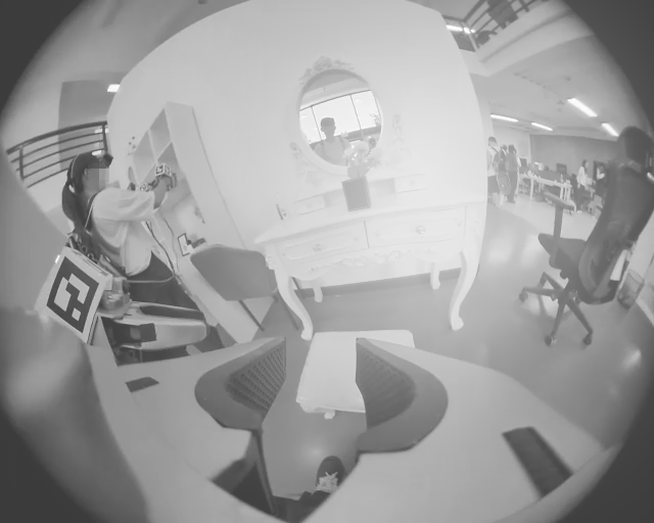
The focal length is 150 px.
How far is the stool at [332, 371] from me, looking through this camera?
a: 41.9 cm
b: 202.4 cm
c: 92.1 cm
a
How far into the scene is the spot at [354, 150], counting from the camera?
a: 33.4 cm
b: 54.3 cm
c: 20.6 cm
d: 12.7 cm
b
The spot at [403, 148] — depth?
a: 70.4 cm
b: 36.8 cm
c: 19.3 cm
a
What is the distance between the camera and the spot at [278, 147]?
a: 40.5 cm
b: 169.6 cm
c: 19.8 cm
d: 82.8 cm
d
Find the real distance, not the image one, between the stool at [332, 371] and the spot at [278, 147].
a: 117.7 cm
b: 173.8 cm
a
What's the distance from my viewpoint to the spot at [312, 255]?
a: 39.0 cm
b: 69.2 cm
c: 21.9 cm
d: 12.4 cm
b
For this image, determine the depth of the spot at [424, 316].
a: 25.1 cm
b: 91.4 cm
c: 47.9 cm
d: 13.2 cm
b
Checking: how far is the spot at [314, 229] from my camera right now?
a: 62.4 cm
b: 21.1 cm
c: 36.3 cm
a
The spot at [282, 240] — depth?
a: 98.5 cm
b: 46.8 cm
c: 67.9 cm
c
